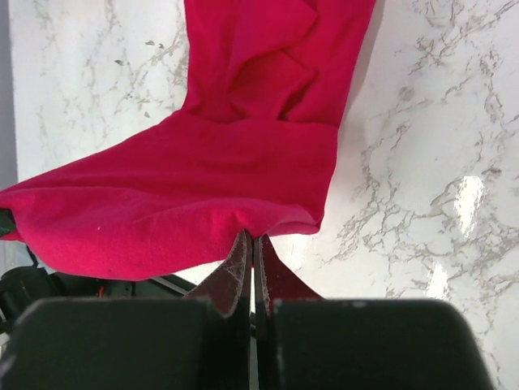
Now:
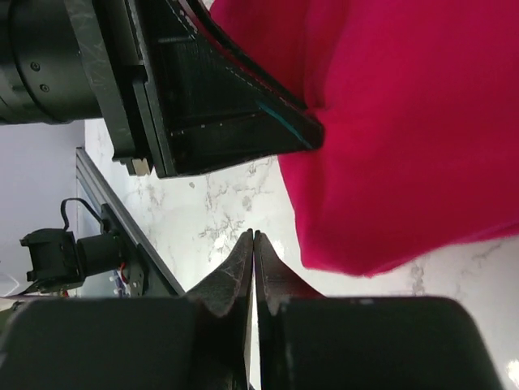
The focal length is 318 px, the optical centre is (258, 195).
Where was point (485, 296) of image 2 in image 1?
[401, 166]
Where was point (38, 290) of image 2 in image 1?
hidden
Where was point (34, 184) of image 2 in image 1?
out of view
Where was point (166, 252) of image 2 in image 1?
hidden
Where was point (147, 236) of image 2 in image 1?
hidden
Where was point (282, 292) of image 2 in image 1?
on the gripper
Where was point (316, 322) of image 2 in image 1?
on the gripper
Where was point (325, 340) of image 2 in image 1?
on the gripper
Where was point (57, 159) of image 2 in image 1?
out of view
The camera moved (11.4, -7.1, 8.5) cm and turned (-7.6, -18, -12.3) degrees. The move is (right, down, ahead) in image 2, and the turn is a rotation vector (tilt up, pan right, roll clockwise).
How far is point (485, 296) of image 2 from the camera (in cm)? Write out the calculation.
Same point in image 1: (401, 166)
Lens distortion: small
Corrected for the turn = (401, 166) rotated by (7.6, 18, 12.3) degrees = (559, 163)
Shift in y = 163 - 296 = -133 px
Pixels from centre = 163 - 195 = -32 px
Depth = (focal length × move down - pixels from centre × move ahead) / shift = (318 × (-7.1) - (-32) × 8.5) / (-133) = (-2257.8 - (-272)) / (-133) = -1985.8 / (-133) = 14.9 cm
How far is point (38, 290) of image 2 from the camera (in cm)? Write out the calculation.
Same point in image 1: hidden, so can't triangulate
Depth by eye ≈ 42.9 cm
